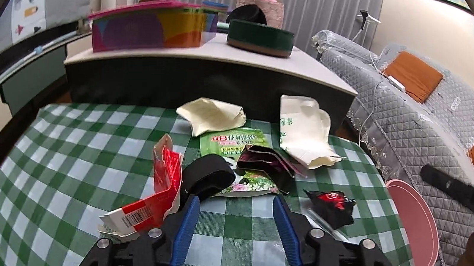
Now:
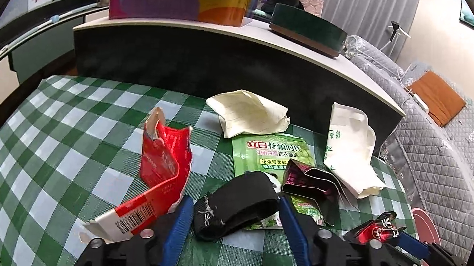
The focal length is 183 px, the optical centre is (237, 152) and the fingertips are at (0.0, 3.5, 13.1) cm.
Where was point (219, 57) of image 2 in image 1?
[184, 74]
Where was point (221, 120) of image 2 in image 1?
[190, 124]
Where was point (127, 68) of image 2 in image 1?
[113, 93]
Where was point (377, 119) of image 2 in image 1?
[332, 103]
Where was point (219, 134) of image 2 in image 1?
[190, 134]
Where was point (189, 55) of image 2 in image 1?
[160, 77]
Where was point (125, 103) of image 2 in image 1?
[116, 121]
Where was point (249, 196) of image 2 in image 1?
[205, 171]
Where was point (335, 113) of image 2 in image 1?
[284, 104]
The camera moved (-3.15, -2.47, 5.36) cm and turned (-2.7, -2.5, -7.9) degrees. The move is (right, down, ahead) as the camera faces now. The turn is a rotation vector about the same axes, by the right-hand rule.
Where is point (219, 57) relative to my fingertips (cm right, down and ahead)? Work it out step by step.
Same point in image 1: (184, 74)
Lens distortion: too large to triangulate
Depth ~ 19.9 cm
Right of the camera ~ -2.1 cm
Down from the camera ~ -11.5 cm
From the fingertips = (right, down, depth) - fingertips = (-2.1, -11.5, 19.9) - (0.0, 3.5, 13.1) = (-2.1, -15.0, 6.8) cm
Between the fingers? no
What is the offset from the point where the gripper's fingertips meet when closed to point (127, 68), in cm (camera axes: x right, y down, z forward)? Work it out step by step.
Same point in image 1: (113, 93)
Lens distortion: too large to triangulate
Depth ~ 21.8 cm
Right of the camera ~ -16.6 cm
Down from the camera ~ -12.6 cm
From the fingertips = (right, down, depth) - fingertips = (-16.6, -12.6, 21.8) - (0.0, 3.5, 13.1) = (-16.6, -16.1, 8.7) cm
Between the fingers? no
